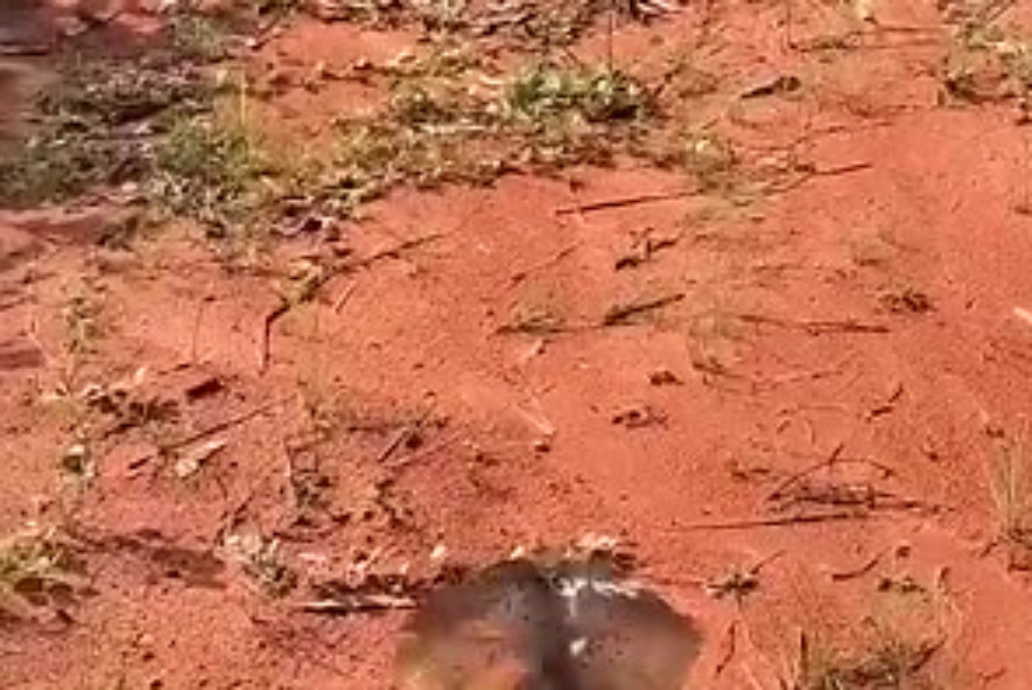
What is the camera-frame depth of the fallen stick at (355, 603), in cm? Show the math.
Edge pixels: (295, 607), (414, 600)
Real size parallel to the image plane ≈ 21.5 cm
Apparent size = √((414 - 295)² + (607 - 600)²) = 119 px
Focal length ≈ 2160 px
Depth = focal length × real size / apparent size = 2160 × 21.5 / 119 = 390.3 cm
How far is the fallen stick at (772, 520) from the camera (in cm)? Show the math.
Edge pixels: (675, 530), (871, 511)
Real size parallel to the image plane ≈ 37.5 cm
Apparent size = √((871 - 675)² + (530 - 511)²) = 197 px
Depth = focal length × real size / apparent size = 2160 × 37.5 / 197 = 411.2 cm
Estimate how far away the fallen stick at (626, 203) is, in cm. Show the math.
Edge pixels: (553, 212), (699, 190)
Real size parallel to the image plane ≈ 34.7 cm
Apparent size = √((699 - 553)² + (212 - 190)²) = 148 px
Depth = focal length × real size / apparent size = 2160 × 34.7 / 148 = 506.4 cm
